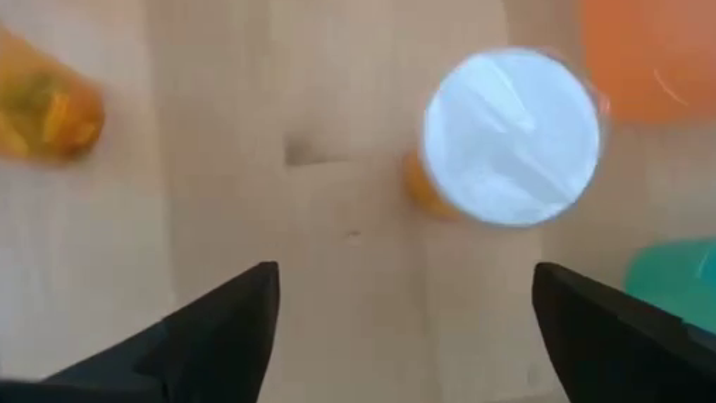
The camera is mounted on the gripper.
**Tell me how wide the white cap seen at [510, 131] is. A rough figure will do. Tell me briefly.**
The width across the white cap seen at [510, 131] works out to 4 centimetres.

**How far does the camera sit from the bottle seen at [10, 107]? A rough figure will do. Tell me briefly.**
In this image, the depth of the bottle seen at [10, 107] is roughly 12 centimetres.

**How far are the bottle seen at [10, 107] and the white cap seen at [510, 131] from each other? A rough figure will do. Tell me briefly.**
From the bottle seen at [10, 107] to the white cap seen at [510, 131] it is 13 centimetres.

